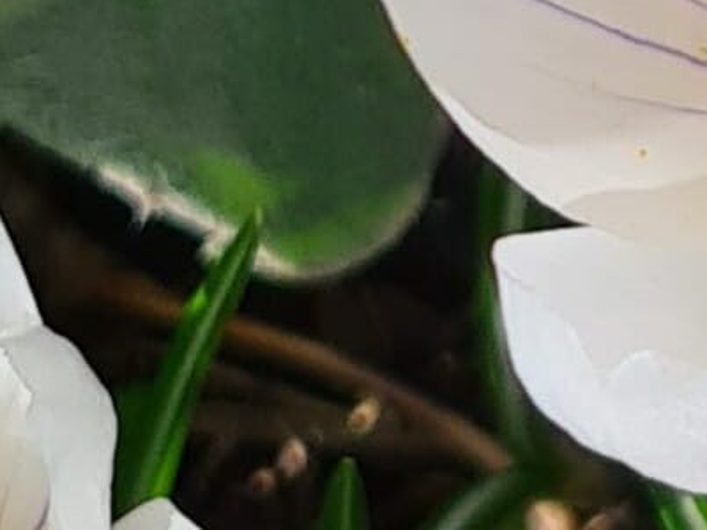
Which is nearest the camera out of the brown stick on soil at x=317, y=368 and the narrow grass blade at x=181, y=380?
A. the brown stick on soil
B. the narrow grass blade
B.
